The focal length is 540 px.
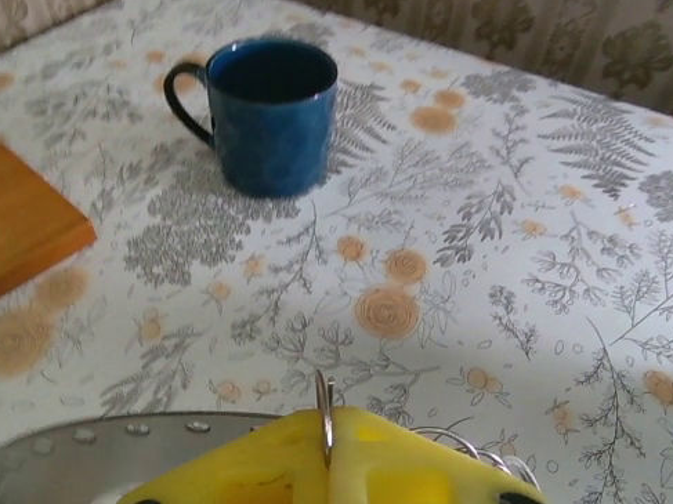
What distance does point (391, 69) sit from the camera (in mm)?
532

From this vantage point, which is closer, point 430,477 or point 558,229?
point 430,477

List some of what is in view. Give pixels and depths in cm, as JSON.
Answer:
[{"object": "blue mug", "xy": [274, 115], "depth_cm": 32.9}]

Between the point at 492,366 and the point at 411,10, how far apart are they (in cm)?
46.0

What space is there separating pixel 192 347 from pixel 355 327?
0.316ft

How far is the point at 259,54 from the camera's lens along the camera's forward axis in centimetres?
38.5

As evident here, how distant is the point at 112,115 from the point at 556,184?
14.64 inches

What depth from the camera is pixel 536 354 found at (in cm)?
32.3

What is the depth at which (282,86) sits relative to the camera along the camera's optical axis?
396 mm

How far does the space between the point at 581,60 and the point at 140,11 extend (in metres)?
0.479

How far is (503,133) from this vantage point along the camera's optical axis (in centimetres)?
47.2

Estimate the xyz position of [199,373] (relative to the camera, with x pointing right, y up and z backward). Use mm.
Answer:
(-76, -67, -298)

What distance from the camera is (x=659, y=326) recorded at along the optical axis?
34.4 cm

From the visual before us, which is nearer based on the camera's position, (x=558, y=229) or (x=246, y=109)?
(x=246, y=109)

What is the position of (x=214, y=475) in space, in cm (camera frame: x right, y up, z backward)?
(-1.6, -2.9, -7.1)

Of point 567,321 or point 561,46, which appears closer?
point 567,321

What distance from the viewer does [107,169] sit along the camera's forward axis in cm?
40.4

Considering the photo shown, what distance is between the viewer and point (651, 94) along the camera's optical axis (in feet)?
1.819
